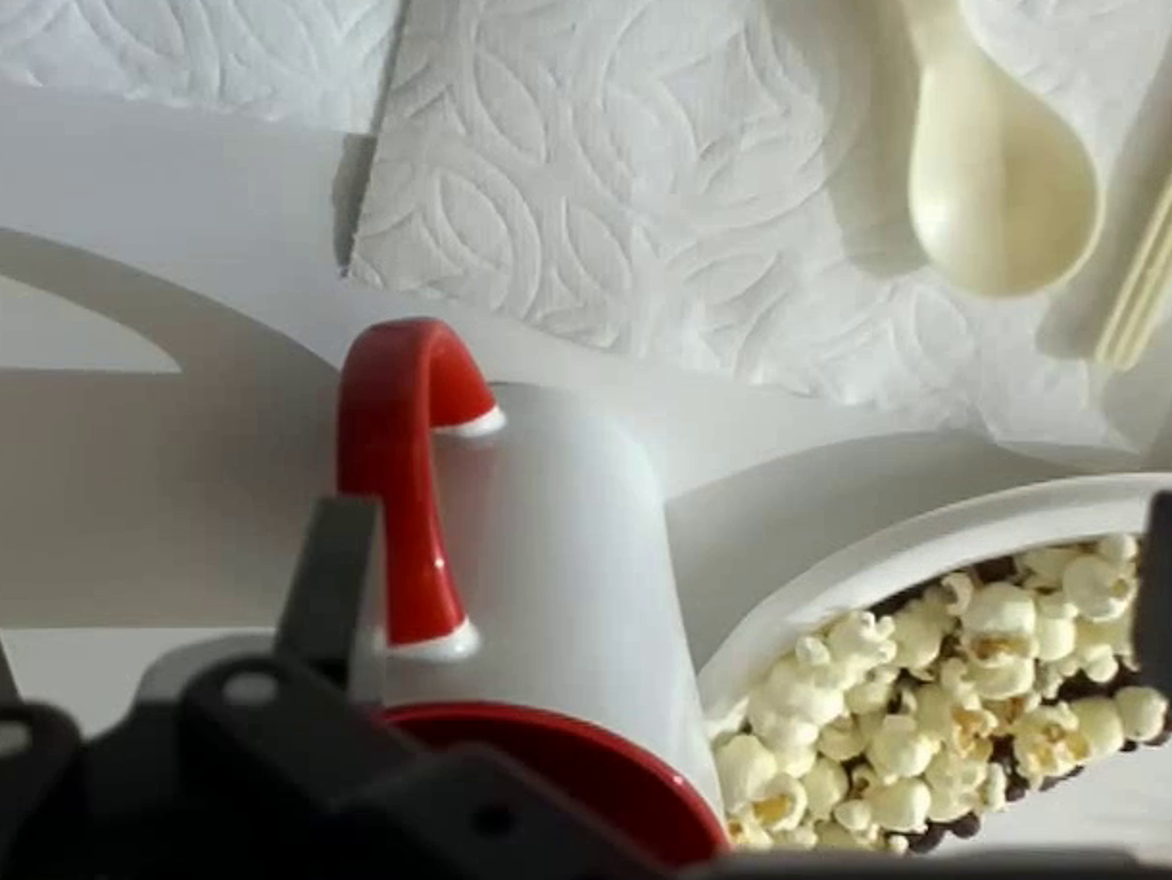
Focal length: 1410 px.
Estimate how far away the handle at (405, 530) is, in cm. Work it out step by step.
Physical size ~ 5.8 cm
Opposite edges: (392, 649), (430, 319)
Size in the image = sqrt((430 - 392)**2 + (649 - 319)**2) = 332 px
Depth = focal length * physical size / size in the image = 1410 * 5.8 / 332 = 24.6 cm
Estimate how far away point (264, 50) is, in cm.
27.4
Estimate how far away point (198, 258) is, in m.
0.30
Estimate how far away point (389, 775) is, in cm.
9.7
